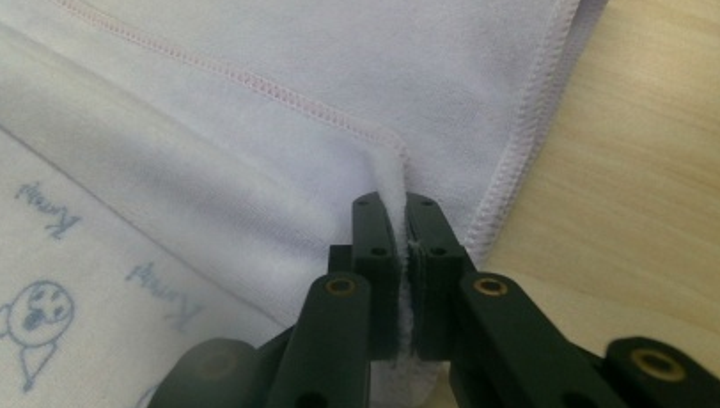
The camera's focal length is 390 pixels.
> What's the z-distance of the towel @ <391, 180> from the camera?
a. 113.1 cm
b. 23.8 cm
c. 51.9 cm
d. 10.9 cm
d
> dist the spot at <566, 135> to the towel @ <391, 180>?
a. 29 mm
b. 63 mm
b
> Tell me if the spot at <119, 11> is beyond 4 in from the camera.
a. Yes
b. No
a
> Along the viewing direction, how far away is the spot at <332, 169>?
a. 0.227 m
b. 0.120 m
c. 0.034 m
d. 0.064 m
b
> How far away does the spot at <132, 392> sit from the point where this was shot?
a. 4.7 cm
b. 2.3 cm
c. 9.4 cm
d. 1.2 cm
c
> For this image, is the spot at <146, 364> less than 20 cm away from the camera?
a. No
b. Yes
b
